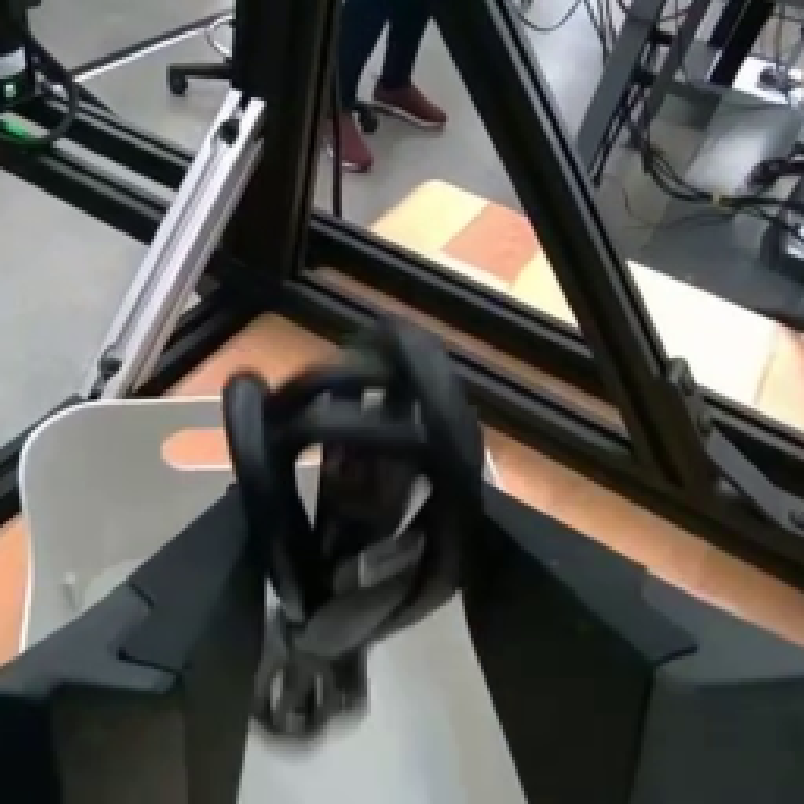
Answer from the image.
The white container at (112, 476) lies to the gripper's left.
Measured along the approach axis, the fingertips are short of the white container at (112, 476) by 10.9 cm.
